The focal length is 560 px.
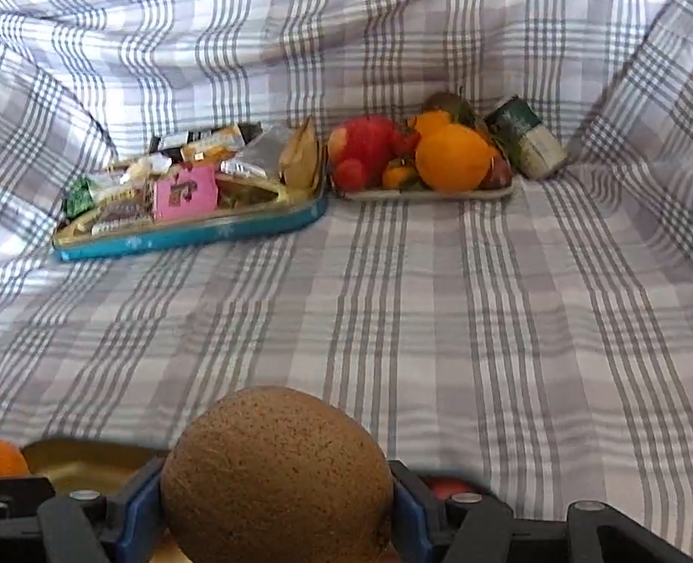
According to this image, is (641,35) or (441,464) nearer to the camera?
(441,464)

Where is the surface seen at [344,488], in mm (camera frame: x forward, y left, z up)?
(107, 0, -41)

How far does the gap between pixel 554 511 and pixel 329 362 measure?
181 millimetres

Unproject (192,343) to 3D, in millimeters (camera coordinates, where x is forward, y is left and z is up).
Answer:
(419, 117, -47)

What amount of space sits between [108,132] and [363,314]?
49.5cm

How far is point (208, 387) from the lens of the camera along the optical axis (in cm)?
37.6

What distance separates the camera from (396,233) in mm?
517

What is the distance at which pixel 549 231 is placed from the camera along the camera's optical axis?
491 mm

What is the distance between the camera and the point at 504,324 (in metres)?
0.395

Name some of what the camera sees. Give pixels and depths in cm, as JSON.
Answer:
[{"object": "brown kiwi", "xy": [278, 493], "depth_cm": 10.3}]

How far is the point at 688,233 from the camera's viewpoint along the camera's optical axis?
39.3 cm

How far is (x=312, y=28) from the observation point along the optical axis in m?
0.572

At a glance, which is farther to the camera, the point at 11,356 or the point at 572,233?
the point at 572,233

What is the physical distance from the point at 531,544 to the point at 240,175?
1.730ft

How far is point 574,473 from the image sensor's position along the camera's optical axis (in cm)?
28.4

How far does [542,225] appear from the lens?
503 millimetres

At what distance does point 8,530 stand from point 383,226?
0.475m

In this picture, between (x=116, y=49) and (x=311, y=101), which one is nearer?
(x=116, y=49)
